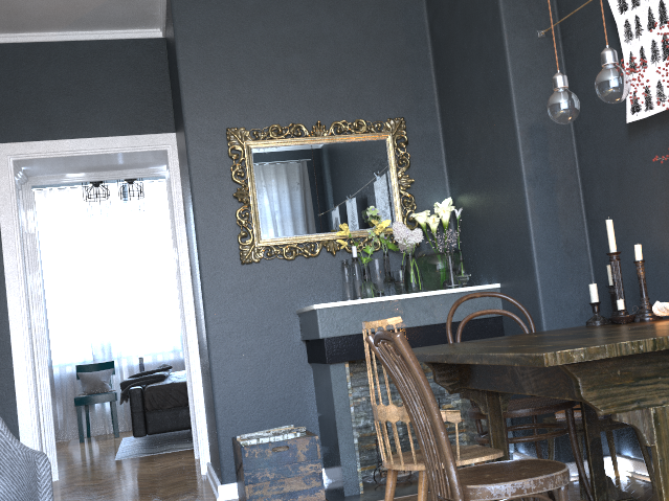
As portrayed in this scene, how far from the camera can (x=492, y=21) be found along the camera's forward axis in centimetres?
459

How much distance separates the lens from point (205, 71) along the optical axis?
209 inches

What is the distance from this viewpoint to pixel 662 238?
379cm

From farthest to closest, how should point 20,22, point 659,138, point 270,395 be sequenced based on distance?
1. point 20,22
2. point 270,395
3. point 659,138

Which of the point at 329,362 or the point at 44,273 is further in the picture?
the point at 44,273

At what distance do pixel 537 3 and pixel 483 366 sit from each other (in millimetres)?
2170

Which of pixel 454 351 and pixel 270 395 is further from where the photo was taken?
pixel 270 395

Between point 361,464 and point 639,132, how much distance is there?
2429 mm

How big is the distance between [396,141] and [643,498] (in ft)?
8.38

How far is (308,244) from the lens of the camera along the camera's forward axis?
17.4ft

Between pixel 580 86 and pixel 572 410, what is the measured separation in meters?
1.65

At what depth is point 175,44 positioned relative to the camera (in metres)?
5.29

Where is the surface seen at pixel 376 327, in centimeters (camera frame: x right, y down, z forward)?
(14, 25, 302)

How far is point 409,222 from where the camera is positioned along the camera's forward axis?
5428 mm

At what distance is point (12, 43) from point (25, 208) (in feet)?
4.31

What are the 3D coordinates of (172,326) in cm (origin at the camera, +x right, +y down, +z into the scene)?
(-183, 86, 1067)

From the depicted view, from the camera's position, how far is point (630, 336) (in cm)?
232

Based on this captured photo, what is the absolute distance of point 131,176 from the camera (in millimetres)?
7218

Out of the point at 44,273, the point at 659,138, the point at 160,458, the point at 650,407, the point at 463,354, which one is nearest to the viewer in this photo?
the point at 650,407

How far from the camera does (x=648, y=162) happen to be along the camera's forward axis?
151 inches

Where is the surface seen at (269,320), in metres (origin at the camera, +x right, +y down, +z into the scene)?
(-0.36, 0.39, 5.22)

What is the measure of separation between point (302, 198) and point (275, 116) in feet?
1.62

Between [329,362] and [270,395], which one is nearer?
[329,362]
